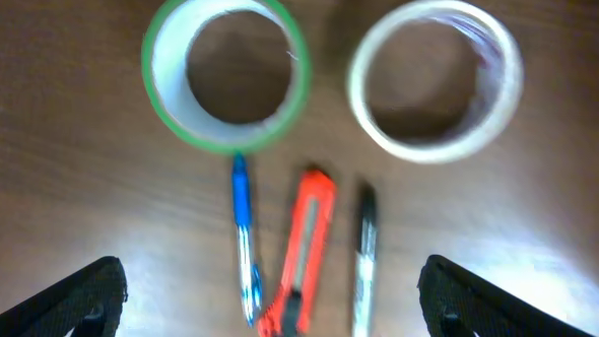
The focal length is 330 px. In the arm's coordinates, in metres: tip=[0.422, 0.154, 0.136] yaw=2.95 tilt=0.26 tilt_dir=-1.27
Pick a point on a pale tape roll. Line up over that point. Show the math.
Pale tape roll: pixel (491, 109)
Going straight down, the gripper lands at: (299, 156)
Gap right in the picture ≈ 0.113 m
Gap up in the picture ≈ 0.038 m
Picture right, in the arm's axes = (cos(yaw), sin(yaw)) = (cos(2.95), sin(2.95)) = (-0.982, 0.190)
Picture up, in the arm's axes = (-sin(yaw), cos(yaw)) = (-0.190, -0.982)
Move = gap right × picture right + gap up × picture up = 0.113 × (-0.982, 0.190) + 0.038 × (-0.190, -0.982) = (-0.118, -0.016) m
Target = tip + move = (0.422, 0.154) + (-0.118, -0.016) = (0.304, 0.138) m
Length of the move = √((-0.118)² + (-0.016)²) = 0.119 m
Already lined up (within 0.02 m)? 0.119 ≥ 0.02, so no
